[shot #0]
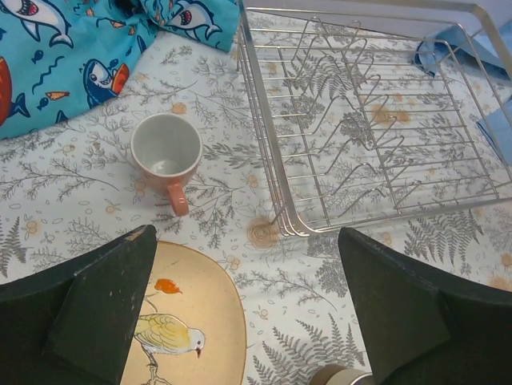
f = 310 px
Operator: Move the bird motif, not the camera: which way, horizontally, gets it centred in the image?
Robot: right
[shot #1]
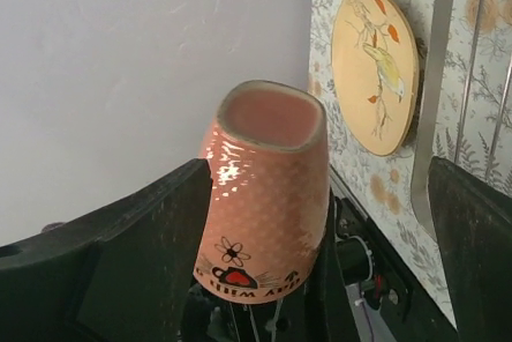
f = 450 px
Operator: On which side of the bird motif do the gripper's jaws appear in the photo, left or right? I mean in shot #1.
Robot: left
